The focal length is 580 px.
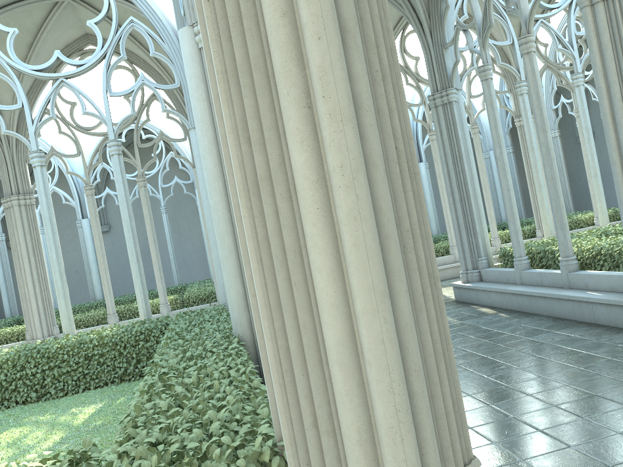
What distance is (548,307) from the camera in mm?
8504

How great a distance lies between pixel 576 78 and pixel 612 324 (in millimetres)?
6578

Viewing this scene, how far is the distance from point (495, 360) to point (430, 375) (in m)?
4.89

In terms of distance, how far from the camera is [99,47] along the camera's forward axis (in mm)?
10142

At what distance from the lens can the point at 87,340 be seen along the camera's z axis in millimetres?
8945

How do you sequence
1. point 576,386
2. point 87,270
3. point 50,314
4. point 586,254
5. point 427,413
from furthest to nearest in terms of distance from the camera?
point 87,270 > point 50,314 > point 586,254 > point 576,386 > point 427,413

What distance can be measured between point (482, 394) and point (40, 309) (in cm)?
1173

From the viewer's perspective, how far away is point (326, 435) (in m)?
2.04

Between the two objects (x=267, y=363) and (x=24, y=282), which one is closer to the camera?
(x=267, y=363)

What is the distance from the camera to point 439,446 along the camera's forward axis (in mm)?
2083

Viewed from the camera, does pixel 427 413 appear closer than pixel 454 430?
Yes

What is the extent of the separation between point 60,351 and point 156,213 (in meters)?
18.7

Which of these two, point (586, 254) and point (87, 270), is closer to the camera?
point (586, 254)

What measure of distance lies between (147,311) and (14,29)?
5.29 meters

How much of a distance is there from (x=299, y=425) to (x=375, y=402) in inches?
13.3

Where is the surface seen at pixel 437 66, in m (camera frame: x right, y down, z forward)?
(2.43, -3.22, 11.23)

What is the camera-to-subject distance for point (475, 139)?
53.9ft

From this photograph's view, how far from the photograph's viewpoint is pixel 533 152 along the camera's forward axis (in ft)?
38.2

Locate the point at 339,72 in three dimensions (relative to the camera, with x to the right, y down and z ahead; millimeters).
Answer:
(91, -529, 1910)

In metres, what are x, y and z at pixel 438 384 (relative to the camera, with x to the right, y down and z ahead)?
(0.46, 0.55, 2.13)

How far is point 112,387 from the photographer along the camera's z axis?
29.0 feet

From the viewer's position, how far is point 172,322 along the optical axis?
866 cm

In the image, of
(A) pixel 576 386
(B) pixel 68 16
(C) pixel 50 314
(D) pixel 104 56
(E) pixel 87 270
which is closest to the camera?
(A) pixel 576 386
